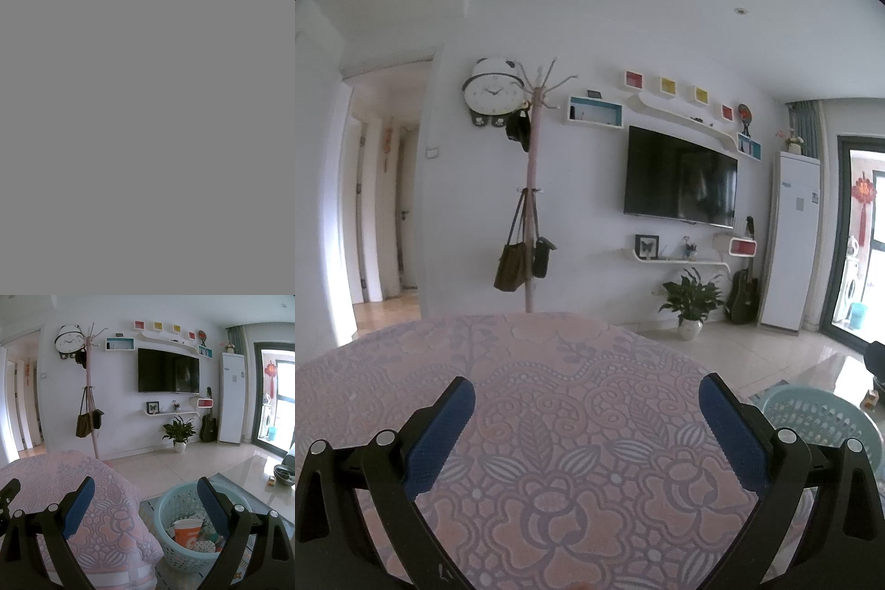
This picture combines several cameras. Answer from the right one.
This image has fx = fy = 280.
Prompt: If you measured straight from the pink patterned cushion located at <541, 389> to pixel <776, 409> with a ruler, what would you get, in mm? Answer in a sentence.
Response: From the pink patterned cushion located at <541, 389> to pixel <776, 409> it is 408 mm.

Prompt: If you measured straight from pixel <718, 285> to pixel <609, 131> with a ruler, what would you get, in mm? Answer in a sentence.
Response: From pixel <718, 285> to pixel <609, 131> it is 1531 mm.

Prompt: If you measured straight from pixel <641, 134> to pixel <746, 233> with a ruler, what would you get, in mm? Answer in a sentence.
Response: From pixel <641, 134> to pixel <746, 233> it is 1330 mm.

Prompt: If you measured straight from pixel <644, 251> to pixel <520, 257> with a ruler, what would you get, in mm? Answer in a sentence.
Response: From pixel <644, 251> to pixel <520, 257> it is 913 mm.

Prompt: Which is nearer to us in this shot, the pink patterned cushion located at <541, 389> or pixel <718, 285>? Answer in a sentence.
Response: Of pixel <718, 285> and the pink patterned cushion located at <541, 389>, the one nearer the lens is the pink patterned cushion located at <541, 389>.

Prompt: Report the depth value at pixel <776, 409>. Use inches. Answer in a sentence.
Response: The z-distance from the camera to pixel <776, 409> is 15 in.

